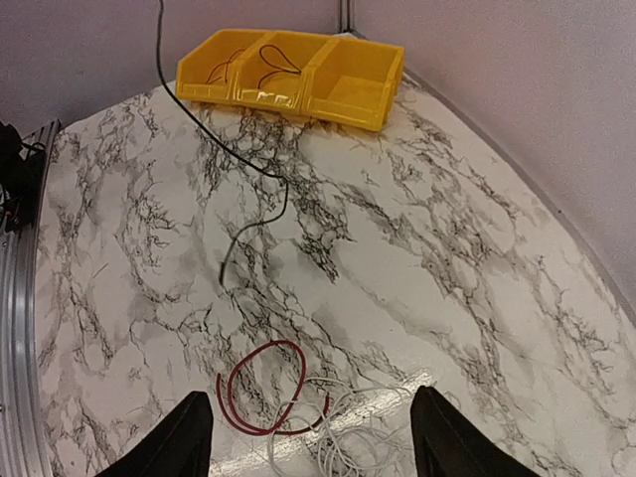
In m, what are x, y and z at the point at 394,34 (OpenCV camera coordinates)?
(0.174, -0.416, 0.609)

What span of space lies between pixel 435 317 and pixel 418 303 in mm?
23

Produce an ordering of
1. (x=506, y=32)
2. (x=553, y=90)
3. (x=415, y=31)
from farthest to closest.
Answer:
1. (x=415, y=31)
2. (x=506, y=32)
3. (x=553, y=90)

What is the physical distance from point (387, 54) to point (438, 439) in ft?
1.889

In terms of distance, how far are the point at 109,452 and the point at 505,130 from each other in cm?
66.8

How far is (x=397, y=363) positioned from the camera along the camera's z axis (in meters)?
0.307

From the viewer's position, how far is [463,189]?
1.389ft

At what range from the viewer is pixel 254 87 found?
0.547 m

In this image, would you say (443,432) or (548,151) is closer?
(443,432)

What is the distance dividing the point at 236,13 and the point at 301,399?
74.1cm

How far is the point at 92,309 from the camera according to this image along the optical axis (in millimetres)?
351

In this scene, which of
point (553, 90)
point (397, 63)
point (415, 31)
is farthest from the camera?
point (415, 31)

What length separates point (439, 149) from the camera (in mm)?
467

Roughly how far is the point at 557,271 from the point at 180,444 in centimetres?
43.9

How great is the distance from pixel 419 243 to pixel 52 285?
0.479 m

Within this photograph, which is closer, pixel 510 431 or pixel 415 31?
pixel 510 431

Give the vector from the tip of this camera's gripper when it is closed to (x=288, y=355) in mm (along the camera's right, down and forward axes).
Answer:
(-22, 63, 225)

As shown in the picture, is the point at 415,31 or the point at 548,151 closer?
the point at 548,151

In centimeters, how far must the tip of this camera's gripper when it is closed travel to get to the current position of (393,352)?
24.2

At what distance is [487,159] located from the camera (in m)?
0.453

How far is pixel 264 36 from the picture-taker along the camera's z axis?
0.543m

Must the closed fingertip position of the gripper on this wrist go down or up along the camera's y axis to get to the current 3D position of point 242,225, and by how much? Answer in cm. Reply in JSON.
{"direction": "up", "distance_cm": 6.5}

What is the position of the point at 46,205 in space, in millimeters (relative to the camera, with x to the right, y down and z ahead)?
(-442, -52, 456)

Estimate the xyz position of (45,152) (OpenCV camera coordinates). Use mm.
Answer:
(-538, -170, 539)

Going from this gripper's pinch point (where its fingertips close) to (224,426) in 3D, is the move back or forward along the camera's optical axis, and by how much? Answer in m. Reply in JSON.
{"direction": "forward", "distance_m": 0.186}

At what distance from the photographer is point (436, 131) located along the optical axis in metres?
0.490

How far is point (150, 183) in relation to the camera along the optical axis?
0.460 m
